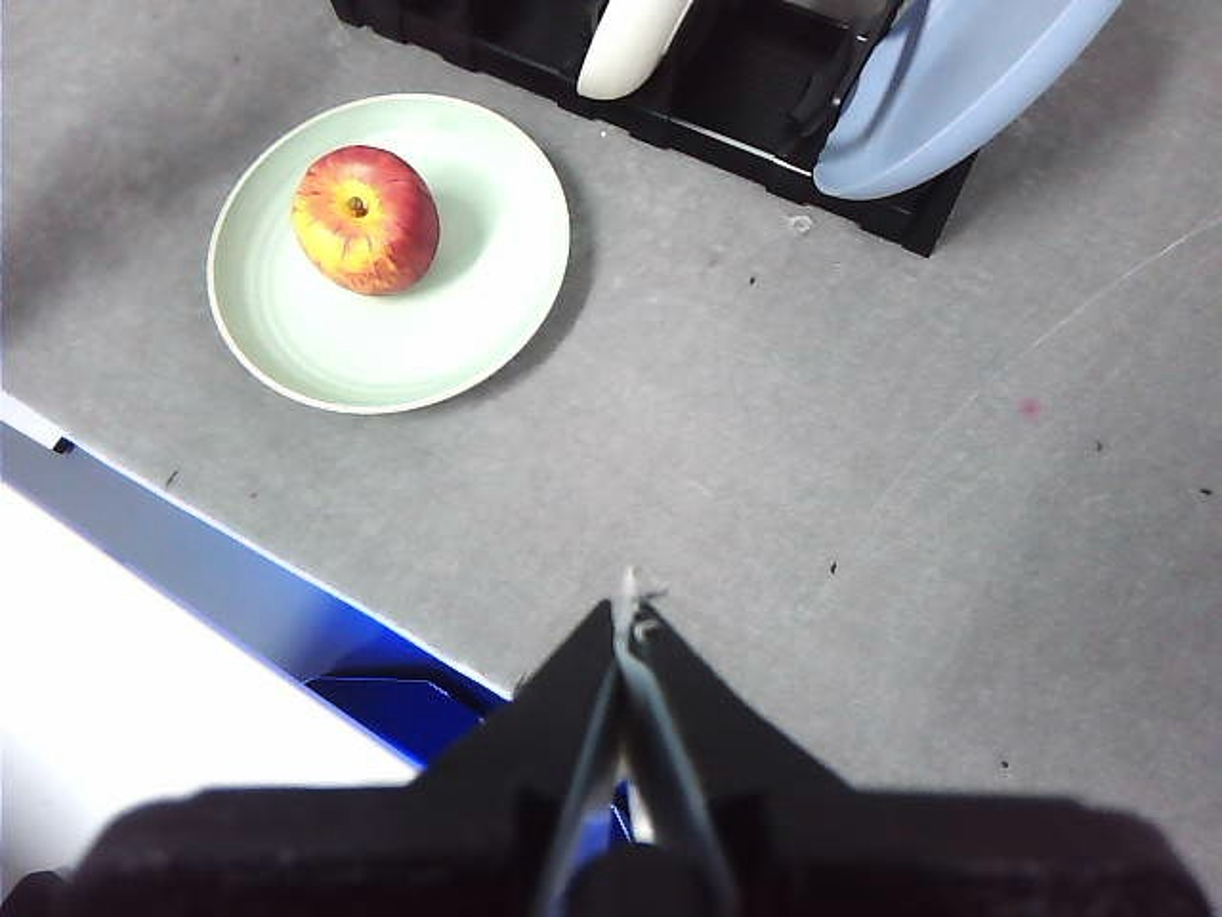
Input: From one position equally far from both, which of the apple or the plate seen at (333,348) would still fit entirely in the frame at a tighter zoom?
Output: the apple
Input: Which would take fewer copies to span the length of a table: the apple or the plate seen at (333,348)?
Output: the plate
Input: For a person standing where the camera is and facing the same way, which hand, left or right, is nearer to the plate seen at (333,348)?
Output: left
